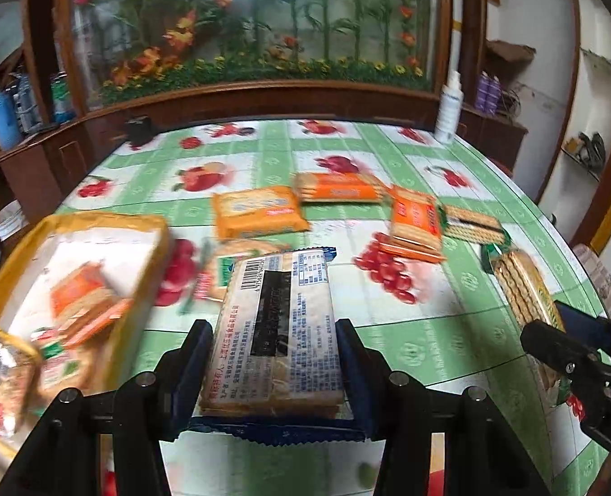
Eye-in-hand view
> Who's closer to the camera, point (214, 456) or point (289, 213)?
Point (214, 456).
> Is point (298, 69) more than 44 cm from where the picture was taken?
Yes.
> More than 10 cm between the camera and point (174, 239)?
Yes.
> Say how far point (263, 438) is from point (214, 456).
9.4 cm.
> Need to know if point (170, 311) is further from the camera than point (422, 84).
No.
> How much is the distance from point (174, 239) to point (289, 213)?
12.7 cm.
